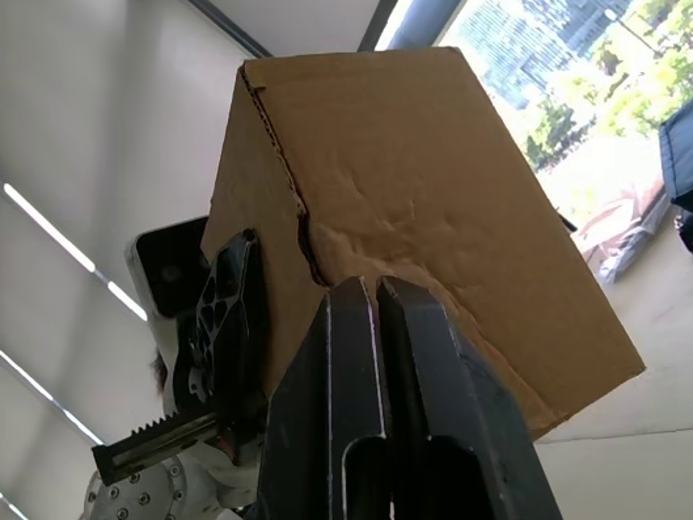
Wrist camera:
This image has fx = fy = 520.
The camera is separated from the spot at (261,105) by 4.8 inches.
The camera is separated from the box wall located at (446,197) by 5.2 inches.
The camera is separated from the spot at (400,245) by 4.7 inches.
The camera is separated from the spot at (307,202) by 4.5 inches.
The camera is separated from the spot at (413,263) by 4.7 inches.
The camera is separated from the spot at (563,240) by 5.5 inches.
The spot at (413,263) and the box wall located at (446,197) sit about 0.9 inches from each other.
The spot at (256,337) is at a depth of 5.9 inches.
